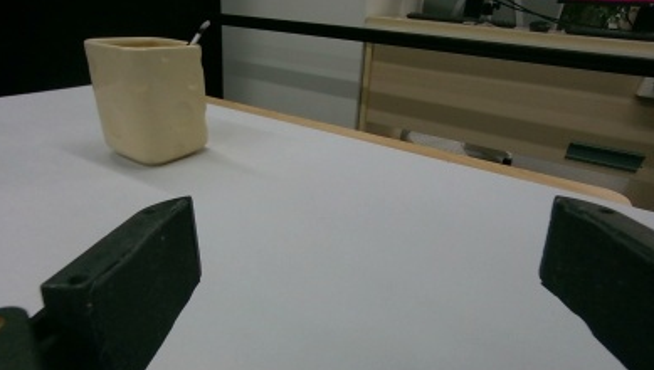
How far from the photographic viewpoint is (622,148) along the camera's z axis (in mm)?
1174

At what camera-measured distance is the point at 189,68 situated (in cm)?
34.8

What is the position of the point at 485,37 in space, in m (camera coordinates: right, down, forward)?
(0.532, -0.495, 1.210)

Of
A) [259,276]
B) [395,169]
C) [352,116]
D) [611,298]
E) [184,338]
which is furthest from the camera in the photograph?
[352,116]

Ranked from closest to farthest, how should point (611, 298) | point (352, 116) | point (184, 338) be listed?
point (611, 298) → point (184, 338) → point (352, 116)

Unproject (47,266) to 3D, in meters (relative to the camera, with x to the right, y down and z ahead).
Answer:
(-0.169, 0.049, 0.224)

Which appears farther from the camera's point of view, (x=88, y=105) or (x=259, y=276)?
(x=88, y=105)

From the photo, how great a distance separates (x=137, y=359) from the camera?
0.068m

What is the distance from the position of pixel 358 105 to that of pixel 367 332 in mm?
1448

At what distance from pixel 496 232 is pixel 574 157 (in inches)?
48.45

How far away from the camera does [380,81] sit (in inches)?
59.53

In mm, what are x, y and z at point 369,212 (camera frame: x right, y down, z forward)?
(35, 23, 306)

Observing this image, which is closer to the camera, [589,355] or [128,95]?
[589,355]

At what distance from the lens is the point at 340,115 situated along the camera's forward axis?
64.01 inches

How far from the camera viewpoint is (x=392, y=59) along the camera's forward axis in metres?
1.448

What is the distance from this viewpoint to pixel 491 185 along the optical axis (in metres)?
0.368

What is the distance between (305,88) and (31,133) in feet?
4.316

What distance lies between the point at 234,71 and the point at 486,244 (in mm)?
1755

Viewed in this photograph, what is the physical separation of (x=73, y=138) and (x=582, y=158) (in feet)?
4.748

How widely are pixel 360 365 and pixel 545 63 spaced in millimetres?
1008

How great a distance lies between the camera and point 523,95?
126.2 centimetres

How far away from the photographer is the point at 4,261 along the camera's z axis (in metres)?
0.226
